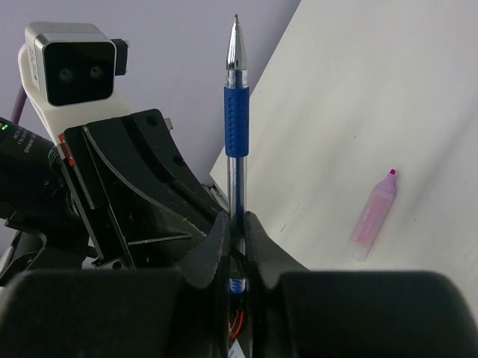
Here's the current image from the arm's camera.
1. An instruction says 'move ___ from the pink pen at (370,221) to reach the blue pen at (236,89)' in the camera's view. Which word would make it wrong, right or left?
right
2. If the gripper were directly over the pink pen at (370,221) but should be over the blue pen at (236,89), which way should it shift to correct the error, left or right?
left
